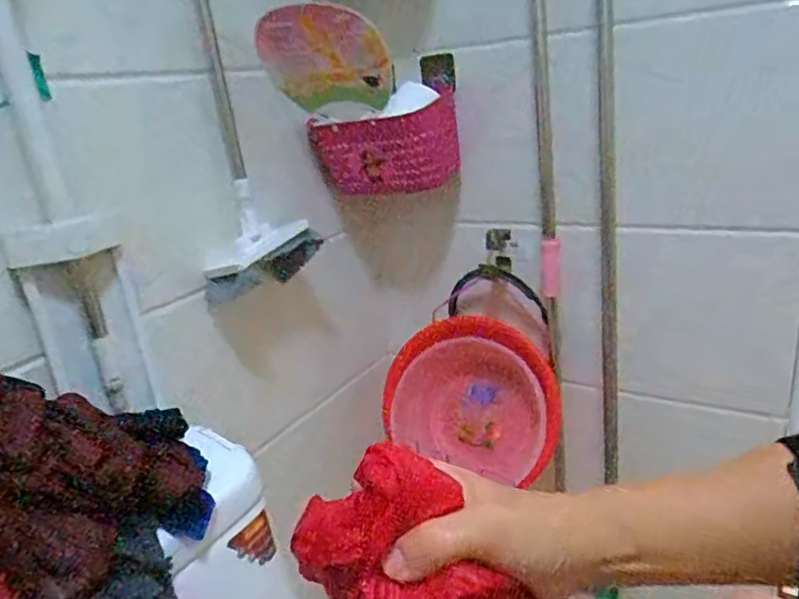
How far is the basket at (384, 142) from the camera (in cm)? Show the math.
Opposite edges: (315, 158), (457, 124)
Physical size ≈ 25.7 cm
Size in the image = sqrt((457 - 315)^2 + (158 - 124)^2) = 146 px
Focal length ≈ 590 px
Depth = focal length * physical size / size in the image = 590 * 25.7 / 146 = 103.9 cm
